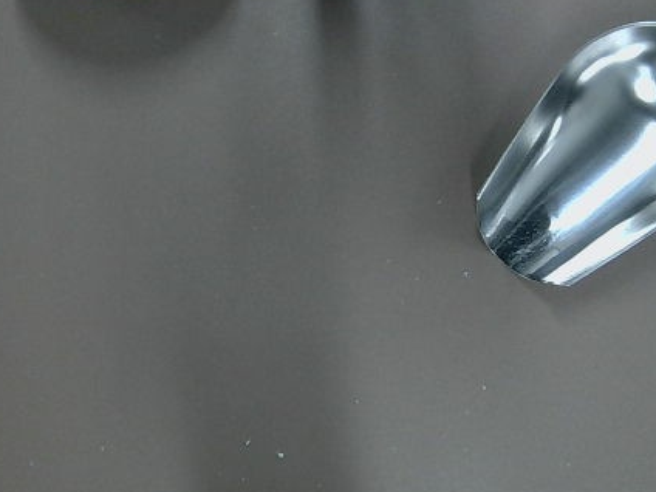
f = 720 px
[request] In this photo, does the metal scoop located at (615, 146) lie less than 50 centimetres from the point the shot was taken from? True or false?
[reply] True
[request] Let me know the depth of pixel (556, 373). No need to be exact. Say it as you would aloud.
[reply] Thirty-eight centimetres
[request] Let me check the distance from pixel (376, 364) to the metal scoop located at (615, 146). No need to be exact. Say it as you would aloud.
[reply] Seventeen centimetres
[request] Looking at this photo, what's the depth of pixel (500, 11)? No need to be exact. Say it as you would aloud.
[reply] Forty centimetres
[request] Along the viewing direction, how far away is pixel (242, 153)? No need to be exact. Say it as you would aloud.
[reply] Forty-one centimetres
